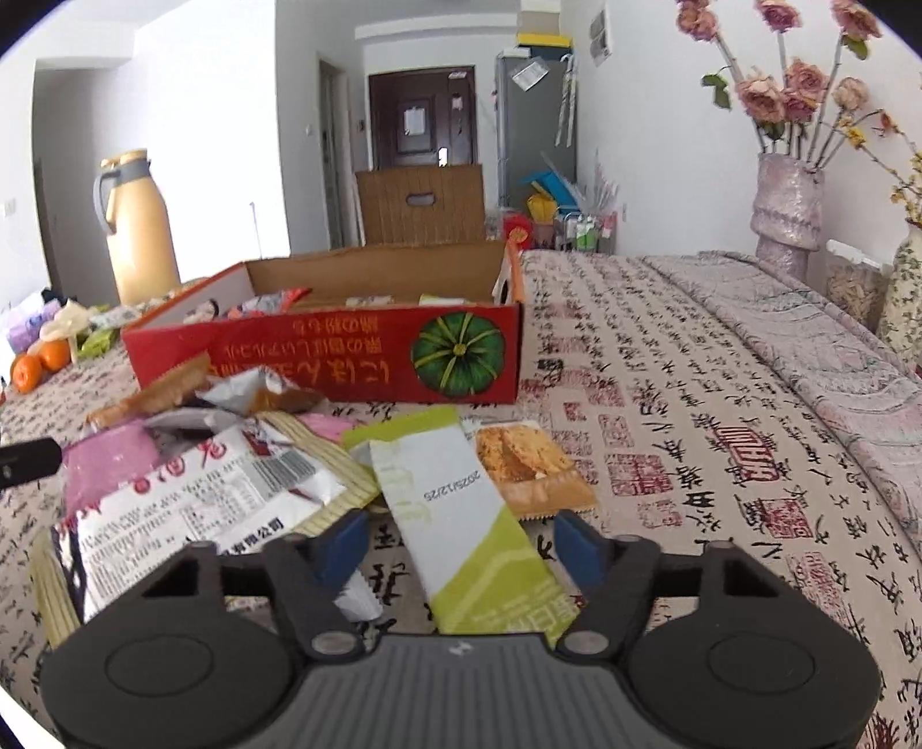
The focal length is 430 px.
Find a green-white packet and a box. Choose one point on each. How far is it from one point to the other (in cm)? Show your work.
Green-white packet: at (484, 578), depth ≈ 13.8 cm
Box: at (401, 352), depth ≈ 26.3 cm
Difference across the image ≈ 10.5 cm
Depth difference = 26.3 − 13.8 = 12.5 cm
Straight-line distance = √(difference across the image² + depth difference²) = √(10.5² + 12.5²) = 16.3 cm
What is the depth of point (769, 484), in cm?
20.0
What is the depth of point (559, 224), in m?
2.01
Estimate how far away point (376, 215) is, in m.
1.14
